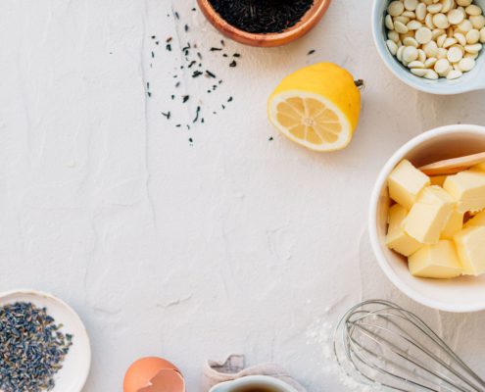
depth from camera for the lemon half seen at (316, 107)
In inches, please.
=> 32.1 in
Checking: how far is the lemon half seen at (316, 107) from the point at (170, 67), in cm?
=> 11.9 cm
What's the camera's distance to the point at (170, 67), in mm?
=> 860 mm
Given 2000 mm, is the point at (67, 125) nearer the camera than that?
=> yes
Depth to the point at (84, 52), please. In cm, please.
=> 85.7 cm
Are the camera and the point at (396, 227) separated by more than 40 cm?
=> yes
